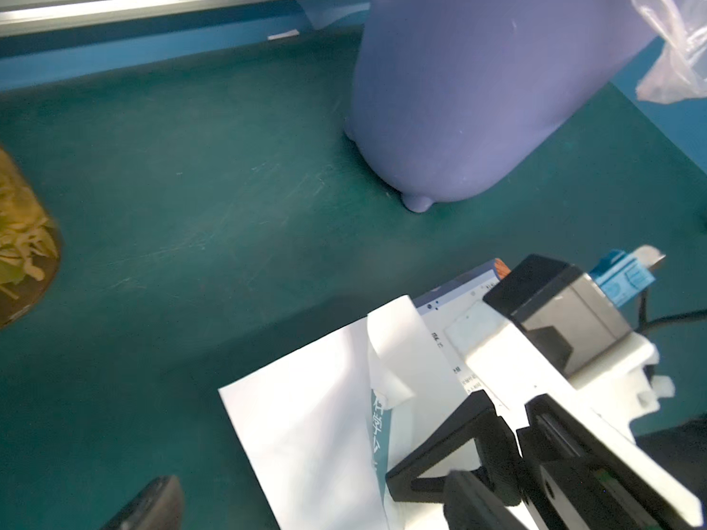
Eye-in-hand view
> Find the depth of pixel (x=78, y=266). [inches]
I'd estimate 9.3 inches.
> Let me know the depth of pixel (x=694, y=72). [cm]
The depth is 21.2 centimetres.
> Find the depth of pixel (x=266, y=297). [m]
Close to 0.278 metres.
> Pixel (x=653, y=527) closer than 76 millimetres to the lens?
no
